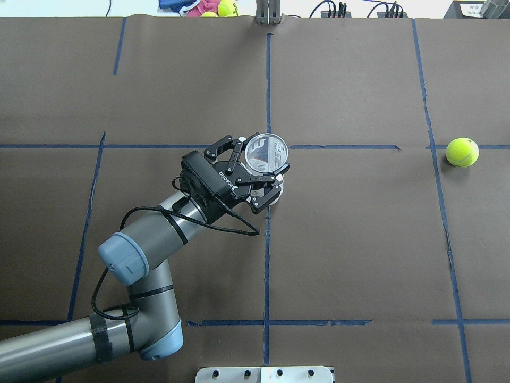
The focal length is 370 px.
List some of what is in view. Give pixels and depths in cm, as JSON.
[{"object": "aluminium frame post", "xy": [267, 11], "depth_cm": 99.0}, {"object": "yellow ball among toys", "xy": [226, 8], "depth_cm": 111.5}, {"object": "pink and blue toy pile", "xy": [186, 8], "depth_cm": 116.6}]
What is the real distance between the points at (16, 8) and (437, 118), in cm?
132.0
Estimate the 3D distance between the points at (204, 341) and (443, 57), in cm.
91.6
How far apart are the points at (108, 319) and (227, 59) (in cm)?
69.2
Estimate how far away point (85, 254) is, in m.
0.798
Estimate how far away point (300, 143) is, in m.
0.901
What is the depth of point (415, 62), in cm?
98.7
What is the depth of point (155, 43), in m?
1.005
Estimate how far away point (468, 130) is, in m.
0.915
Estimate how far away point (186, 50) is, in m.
0.991
